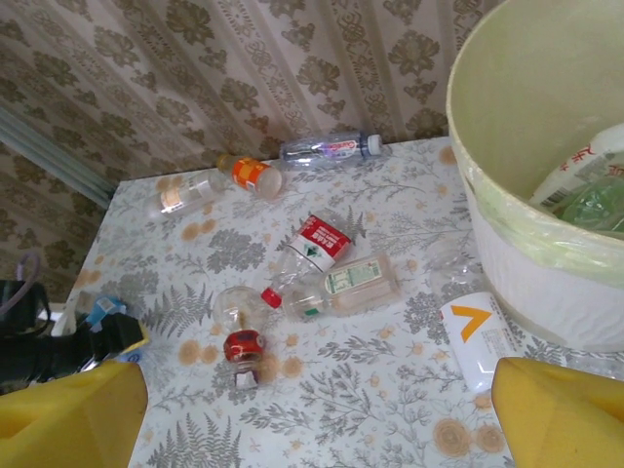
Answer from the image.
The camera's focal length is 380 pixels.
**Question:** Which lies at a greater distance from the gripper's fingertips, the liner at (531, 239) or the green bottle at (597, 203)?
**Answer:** The green bottle

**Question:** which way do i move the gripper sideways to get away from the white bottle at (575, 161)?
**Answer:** Left

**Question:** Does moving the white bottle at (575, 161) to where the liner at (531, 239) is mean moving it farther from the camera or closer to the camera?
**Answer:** Closer

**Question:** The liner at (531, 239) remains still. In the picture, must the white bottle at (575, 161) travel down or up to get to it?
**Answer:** Down

